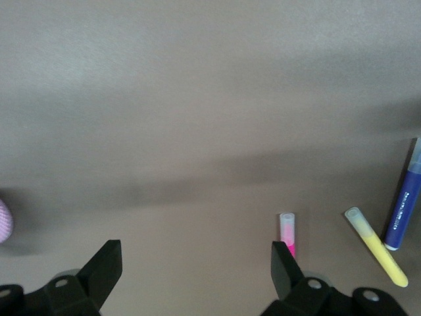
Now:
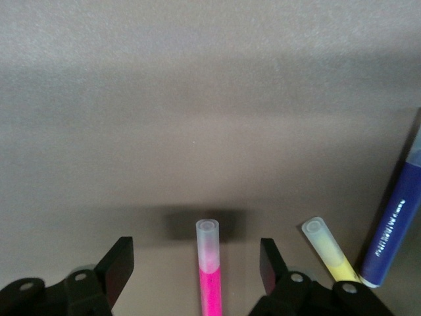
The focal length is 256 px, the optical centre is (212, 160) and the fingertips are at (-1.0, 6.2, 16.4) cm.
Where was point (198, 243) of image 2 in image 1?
[282, 226]
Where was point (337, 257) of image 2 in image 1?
[369, 231]
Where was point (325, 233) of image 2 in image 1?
[360, 216]
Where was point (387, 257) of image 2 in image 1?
[401, 230]
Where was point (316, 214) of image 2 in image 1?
[354, 205]
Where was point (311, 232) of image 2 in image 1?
[351, 216]
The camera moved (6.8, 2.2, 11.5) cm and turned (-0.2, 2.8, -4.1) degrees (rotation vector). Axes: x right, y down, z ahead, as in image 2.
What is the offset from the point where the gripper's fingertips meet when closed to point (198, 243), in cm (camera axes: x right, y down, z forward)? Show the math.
In image 1: (282, 226)
Lens distortion: small
Without the rotation = (282, 226) rotated by (0.2, -2.8, 4.1) degrees = (264, 229)
Parallax in x = 264 - 198 = 66 px
Pixels from centre = 264 - 212 = 52 px
Depth = (focal length * move right - pixels from centre * move ahead) / parallax = (256 * 6.8 - 52 * 11.5) / 66 = (1740.8 - 598) / 66 = 1142.8 / 66 = 17.3 cm
Right of the camera = (x - centre x) * depth / focal length = (198 - 212) * 17.3 / 256 = -0.9 cm
Down from the camera = (y - centre y) * depth / focal length = (243 - 160) * 17.3 / 256 = 5.6 cm
From the fingertips = (right, down, depth) - fingertips = (-0.9, 5.6, 17.3) - (-1.0, 6.2, 16.4) = (0.1, -0.6, 0.9) cm
Between the fingers? maybe
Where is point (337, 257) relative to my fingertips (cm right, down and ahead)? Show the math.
In image 1: (369, 231)
Lens distortion: small, but the point shifts too little to triangulate reliably
Depth by eye ≈ 17.6 cm
Right of the camera = (x - centre x) * depth / focal length = (337 - 212) * 17.6 / 256 = 8.6 cm
Down from the camera = (y - centre y) * depth / focal length = (257 - 160) * 17.6 / 256 = 6.7 cm
From the fingertips = (right, down, depth) - fingertips = (8.6, 6.7, 17.6) - (-1.0, 6.2, 16.4) = (9.6, 0.5, 1.2) cm
Between the fingers? no
